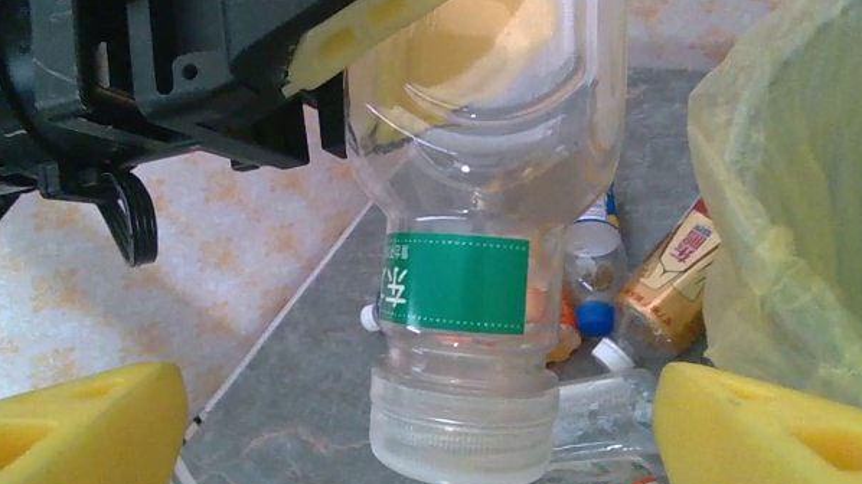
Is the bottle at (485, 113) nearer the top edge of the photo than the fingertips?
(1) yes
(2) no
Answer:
(1)
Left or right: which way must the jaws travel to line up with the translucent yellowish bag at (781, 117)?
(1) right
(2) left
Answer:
(1)
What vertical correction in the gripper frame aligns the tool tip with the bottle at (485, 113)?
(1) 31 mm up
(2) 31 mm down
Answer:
(1)
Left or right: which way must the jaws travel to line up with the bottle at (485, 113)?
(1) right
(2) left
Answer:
(1)
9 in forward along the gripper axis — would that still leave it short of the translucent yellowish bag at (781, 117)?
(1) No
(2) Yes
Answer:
(1)
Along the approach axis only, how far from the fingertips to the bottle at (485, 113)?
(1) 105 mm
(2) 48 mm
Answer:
(2)
